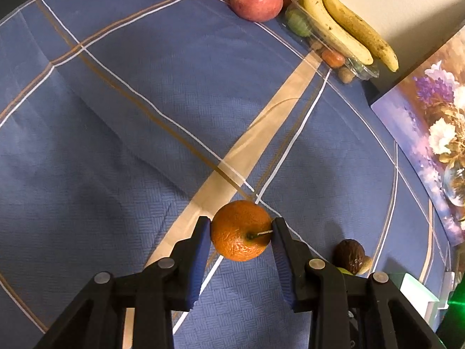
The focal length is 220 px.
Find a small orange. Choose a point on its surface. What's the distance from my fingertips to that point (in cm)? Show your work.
Where the fingertips would meet: at (237, 221), depth ≈ 13.1 cm
Small orange: at (237, 223), depth ≈ 10.7 cm
Forward = object depth − fingertip depth = 10.7 − 13.1 = -2.4 cm
Right of the fingertips ≈ 0.0 cm
Down from the fingertips ≈ -0.5 cm
Total distance = √(forward² + right² + down²) = √((-2.4)² + 0.0² + (-0.5)²) = 2.5 cm
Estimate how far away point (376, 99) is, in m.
0.320
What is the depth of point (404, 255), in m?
0.256
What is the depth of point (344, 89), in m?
0.308
